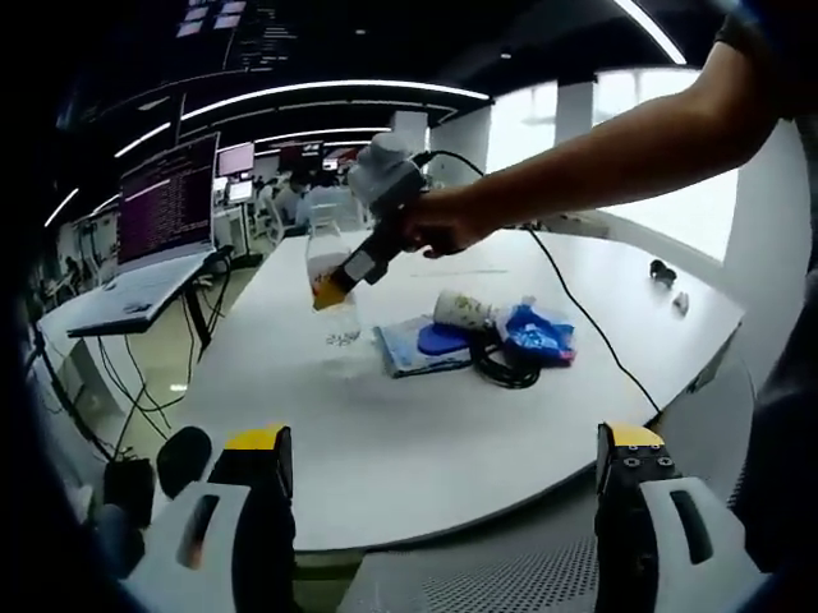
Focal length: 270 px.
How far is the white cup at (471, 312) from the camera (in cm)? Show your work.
Actual size ≈ 9.2 cm
Endpoints: (436, 305), (492, 317)
Apparent size = √((492 - 436)² + (317 - 305)²) = 57 px
Depth = focal length × actual size / apparent size = 270 × 9.2 / 57 = 43.6 cm
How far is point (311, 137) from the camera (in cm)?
487.4
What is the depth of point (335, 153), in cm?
525.4
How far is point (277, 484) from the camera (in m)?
0.063
